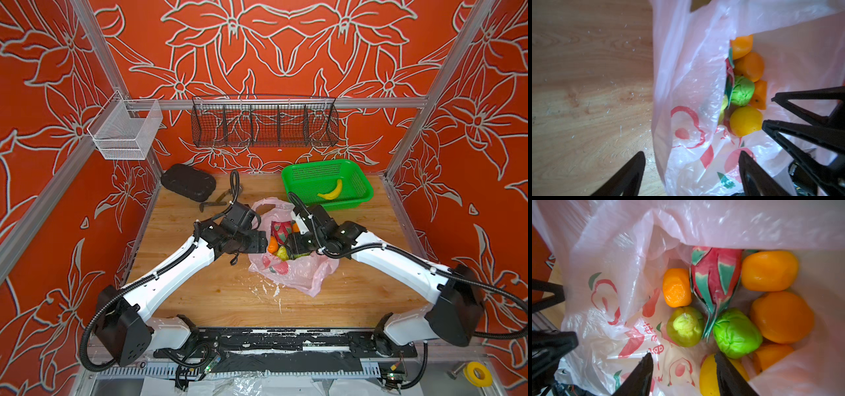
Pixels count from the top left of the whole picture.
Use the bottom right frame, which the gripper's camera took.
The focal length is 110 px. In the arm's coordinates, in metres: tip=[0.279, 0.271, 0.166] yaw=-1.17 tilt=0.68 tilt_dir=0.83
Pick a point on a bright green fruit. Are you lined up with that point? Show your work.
Bright green fruit: at (737, 334)
Going straight down, the gripper lands at: (702, 333)
Error right in the image ≈ 0.053 m
Error up in the image ≈ 0.006 m
Image right, in the arm's axes = (cos(yaw), sin(yaw)) = (cos(-1.17), sin(-1.17)) = (0.390, -0.921)
Image up, in the arm's axes = (-sin(yaw), cos(yaw)) = (0.921, 0.390)
Move = error right × image right + error up × image up = 0.053 × (0.390, -0.921) + 0.006 × (0.921, 0.390) = (0.026, -0.046) m
Goal = tip + move = (0.279, 0.271) + (0.026, -0.046) = (0.305, 0.225) m
Distance to move = √(0.026² + (-0.046)²) = 0.053 m
Lined up (within 0.02 m)? 0.053 ≥ 0.02, so no
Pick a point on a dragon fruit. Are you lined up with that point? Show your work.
Dragon fruit: at (715, 276)
Going straight down, the gripper lands at: (702, 333)
Error right in the image ≈ 0.026 m
Error up in the image ≈ 0.085 m
Image right, in the arm's axes = (cos(yaw), sin(yaw)) = (cos(-1.17), sin(-1.17)) = (0.390, -0.921)
Image up, in the arm's axes = (-sin(yaw), cos(yaw)) = (0.921, 0.390)
Move = error right × image right + error up × image up = 0.026 × (0.390, -0.921) + 0.085 × (0.921, 0.390) = (0.088, 0.009) m
Goal = tip + move = (0.279, 0.271) + (0.088, 0.009) = (0.367, 0.280) m
Distance to move = √(0.088² + 0.009²) = 0.088 m
Lined up (within 0.02 m)? 0.088 ≥ 0.02, so no
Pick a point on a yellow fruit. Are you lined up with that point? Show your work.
Yellow fruit: at (707, 373)
Going straight down, the gripper lands at: (702, 333)
Error right in the image ≈ 0.007 m
Error up in the image ≈ -0.054 m
Image right, in the arm's axes = (cos(yaw), sin(yaw)) = (cos(-1.17), sin(-1.17)) = (0.390, -0.921)
Image up, in the arm's axes = (-sin(yaw), cos(yaw)) = (0.921, 0.390)
Move = error right × image right + error up × image up = 0.007 × (0.390, -0.921) + (-0.054) × (0.921, 0.390) = (-0.047, -0.028) m
Goal = tip + move = (0.279, 0.271) + (-0.047, -0.028) = (0.232, 0.243) m
Distance to move = √((-0.047)² + (-0.028)²) = 0.055 m
Lined up (within 0.02 m)? 0.055 ≥ 0.02, so no
